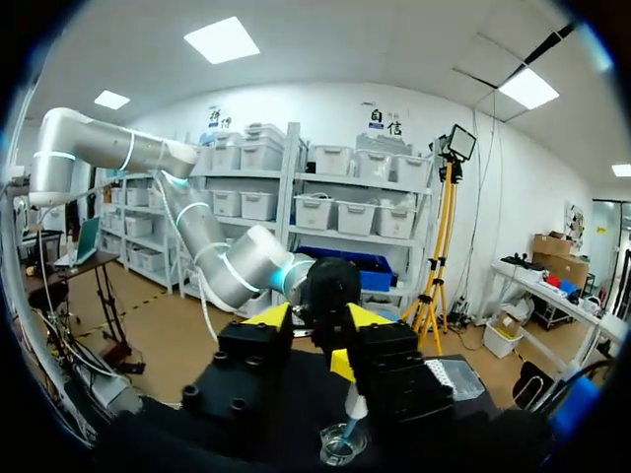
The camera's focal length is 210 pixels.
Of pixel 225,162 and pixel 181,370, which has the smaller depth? Pixel 181,370.
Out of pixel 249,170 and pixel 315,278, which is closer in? Pixel 315,278.
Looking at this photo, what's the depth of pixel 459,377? Roughly 0.32 metres.
